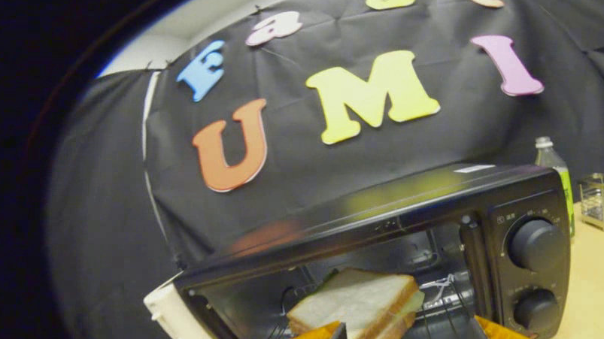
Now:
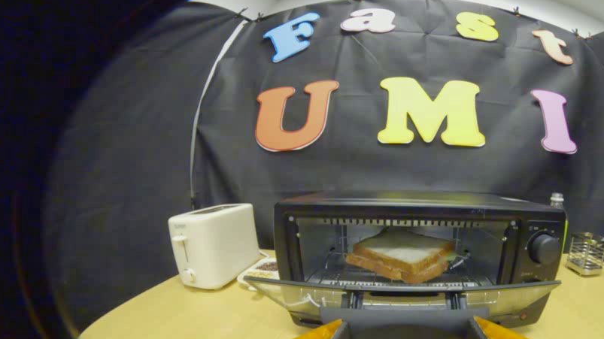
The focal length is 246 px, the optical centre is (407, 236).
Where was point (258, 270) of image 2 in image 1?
hidden
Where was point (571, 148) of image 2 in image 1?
[537, 87]
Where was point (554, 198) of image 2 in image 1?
[540, 144]
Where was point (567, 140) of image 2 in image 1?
[529, 79]
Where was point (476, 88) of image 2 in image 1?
[410, 54]
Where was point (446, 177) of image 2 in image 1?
[413, 157]
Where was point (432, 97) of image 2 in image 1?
[365, 78]
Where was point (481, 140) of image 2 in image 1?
[434, 106]
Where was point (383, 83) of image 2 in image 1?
[309, 83]
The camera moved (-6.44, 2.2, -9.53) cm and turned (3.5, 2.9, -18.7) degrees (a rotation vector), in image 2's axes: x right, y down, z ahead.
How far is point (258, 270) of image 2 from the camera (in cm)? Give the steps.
In image 1: hidden, so can't triangulate
Depth by eye ≈ 41.4 cm
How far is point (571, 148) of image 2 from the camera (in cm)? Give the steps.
In image 1: (537, 87)
Lens distortion: too large to triangulate
Depth by eye ≈ 68.0 cm
